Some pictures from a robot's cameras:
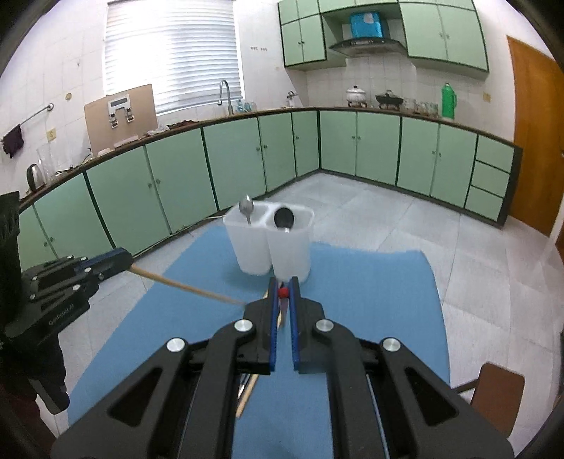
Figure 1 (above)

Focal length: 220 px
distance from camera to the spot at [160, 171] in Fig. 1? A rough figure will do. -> 1.2 metres
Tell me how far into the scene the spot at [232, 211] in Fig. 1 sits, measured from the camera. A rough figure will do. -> 0.4 metres
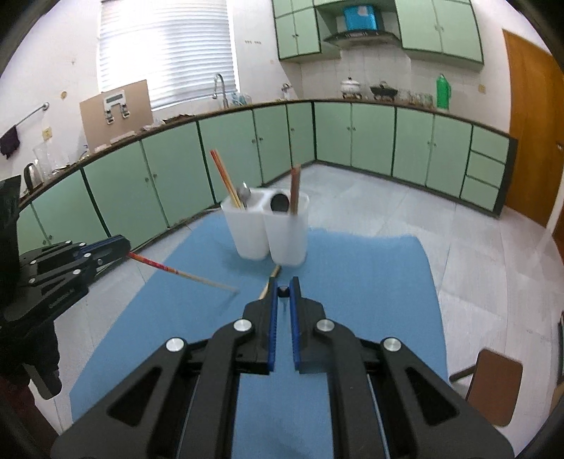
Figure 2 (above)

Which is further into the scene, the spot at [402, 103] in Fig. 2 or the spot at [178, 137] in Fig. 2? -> The spot at [402, 103] in Fig. 2
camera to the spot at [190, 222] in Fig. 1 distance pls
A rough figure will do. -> 1.5 metres
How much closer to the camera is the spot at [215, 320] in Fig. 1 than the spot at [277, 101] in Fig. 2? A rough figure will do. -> 1.4 metres
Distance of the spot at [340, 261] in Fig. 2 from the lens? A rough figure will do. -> 0.4 metres
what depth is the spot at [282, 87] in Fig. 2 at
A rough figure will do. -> 2.3 metres
